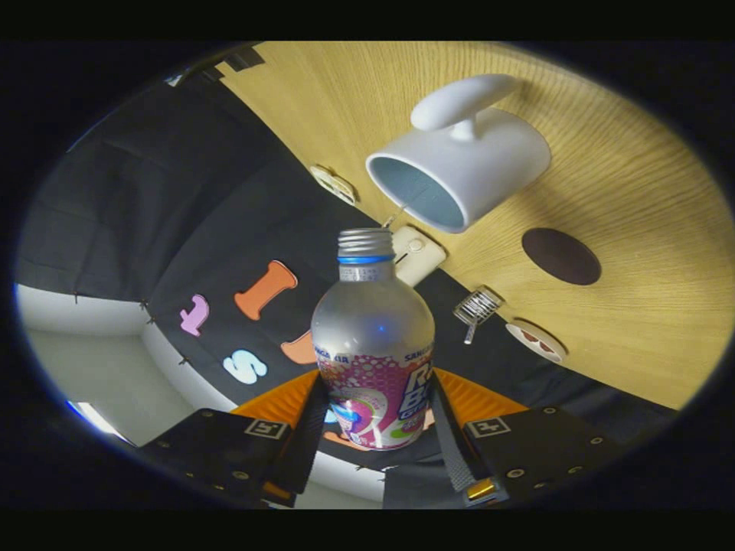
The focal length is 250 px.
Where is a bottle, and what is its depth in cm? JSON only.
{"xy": [373, 327], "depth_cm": 10.1}
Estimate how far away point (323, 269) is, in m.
0.776
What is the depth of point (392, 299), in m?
0.108
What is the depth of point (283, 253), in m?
0.760
